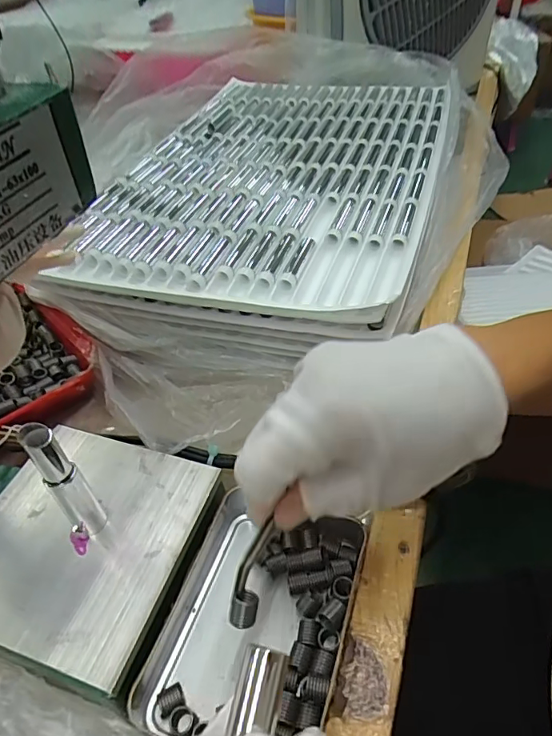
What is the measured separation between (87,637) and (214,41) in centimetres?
84.6

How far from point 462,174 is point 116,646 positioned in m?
0.59

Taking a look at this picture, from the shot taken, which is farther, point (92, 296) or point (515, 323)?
point (92, 296)

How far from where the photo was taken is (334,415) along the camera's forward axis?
7.62 inches

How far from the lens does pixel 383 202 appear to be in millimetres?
436

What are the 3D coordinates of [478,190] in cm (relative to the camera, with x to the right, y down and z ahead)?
(23.1, -20.2, 56.0)

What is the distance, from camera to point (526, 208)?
1.28m

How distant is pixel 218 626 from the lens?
10.93 inches

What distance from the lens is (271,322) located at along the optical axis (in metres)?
0.37

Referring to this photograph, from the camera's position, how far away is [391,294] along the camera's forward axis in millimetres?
343

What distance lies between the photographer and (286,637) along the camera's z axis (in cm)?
27.2

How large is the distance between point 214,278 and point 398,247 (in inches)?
5.72

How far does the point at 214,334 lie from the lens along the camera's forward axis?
0.41 metres

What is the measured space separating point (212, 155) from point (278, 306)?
279 mm

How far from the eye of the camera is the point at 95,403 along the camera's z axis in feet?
1.33

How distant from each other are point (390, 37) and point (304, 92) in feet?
0.44

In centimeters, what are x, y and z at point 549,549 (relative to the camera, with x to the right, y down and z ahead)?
(52.1, 34.5, 93.5)

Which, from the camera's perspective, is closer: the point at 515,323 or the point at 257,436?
the point at 257,436

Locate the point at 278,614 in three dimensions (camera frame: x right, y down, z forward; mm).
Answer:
(2, 140, 279)

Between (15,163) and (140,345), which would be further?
(140,345)

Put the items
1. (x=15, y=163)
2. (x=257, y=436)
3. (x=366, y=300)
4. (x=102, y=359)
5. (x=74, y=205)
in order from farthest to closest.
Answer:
(x=102, y=359) → (x=366, y=300) → (x=257, y=436) → (x=74, y=205) → (x=15, y=163)

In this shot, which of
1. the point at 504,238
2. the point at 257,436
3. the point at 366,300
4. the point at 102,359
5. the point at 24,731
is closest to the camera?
the point at 257,436

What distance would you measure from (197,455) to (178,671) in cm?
12.7
